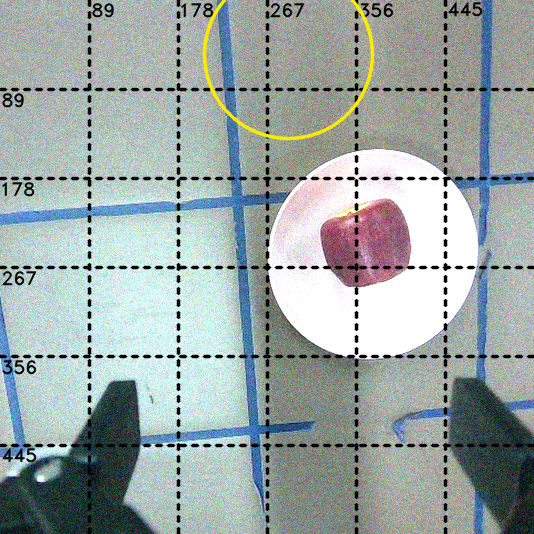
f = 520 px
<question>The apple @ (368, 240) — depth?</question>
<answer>Along the camera's viewing axis, the apple @ (368, 240) is 16.7 inches out.</answer>
